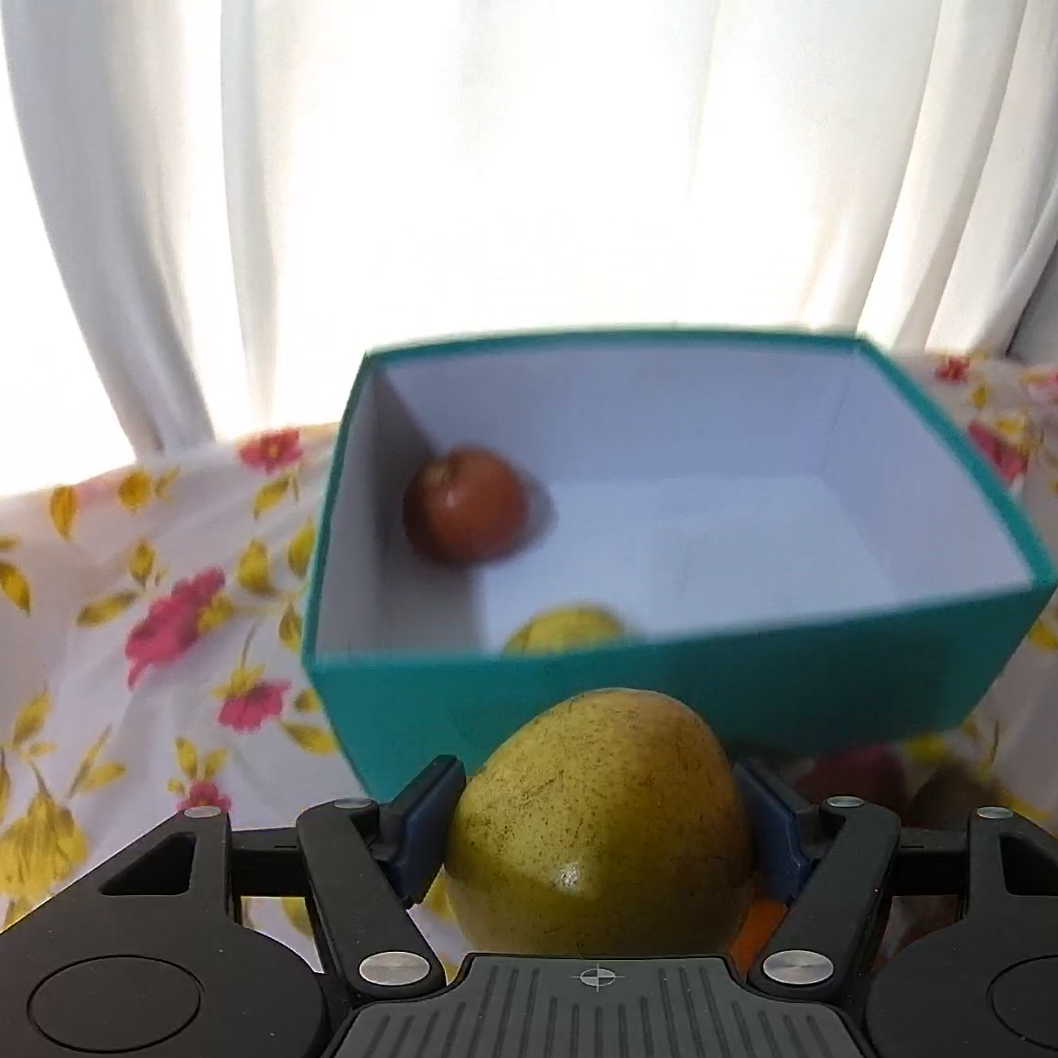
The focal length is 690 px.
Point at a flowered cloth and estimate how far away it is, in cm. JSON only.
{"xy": [90, 641], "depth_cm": 32.6}
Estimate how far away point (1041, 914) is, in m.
0.06
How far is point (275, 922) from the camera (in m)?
0.23
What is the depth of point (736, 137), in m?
0.38
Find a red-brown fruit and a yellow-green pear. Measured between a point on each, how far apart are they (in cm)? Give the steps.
Red-brown fruit: pixel (464, 502), depth: about 34.6 cm
Yellow-green pear: pixel (602, 825), depth: about 10.1 cm
Difference in the image plane: about 11.0 cm
Depth difference = 34.6 - 10.1 = 24.5 cm
Distance = sqrt(difference in the image plane^2 + depth difference^2) = sqrt(11.0^2 + 24.5^2) = 26.9 cm
